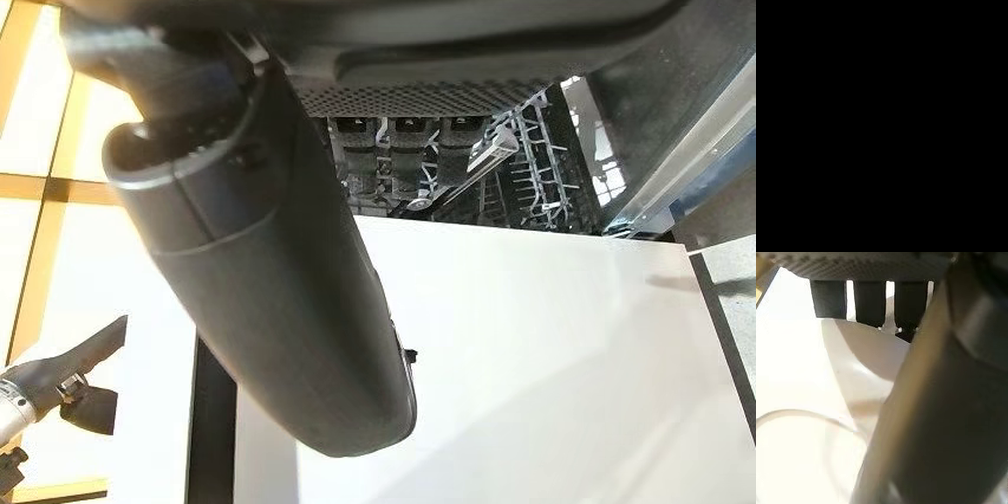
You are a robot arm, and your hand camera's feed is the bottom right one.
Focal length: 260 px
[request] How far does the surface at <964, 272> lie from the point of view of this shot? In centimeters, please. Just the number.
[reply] 4.5
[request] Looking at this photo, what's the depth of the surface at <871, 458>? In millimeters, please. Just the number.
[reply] 70
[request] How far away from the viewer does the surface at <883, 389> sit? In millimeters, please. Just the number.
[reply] 91
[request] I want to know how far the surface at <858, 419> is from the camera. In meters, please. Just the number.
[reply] 0.095
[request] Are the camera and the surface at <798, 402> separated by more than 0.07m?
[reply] Yes.
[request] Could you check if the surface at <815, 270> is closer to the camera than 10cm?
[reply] Yes.
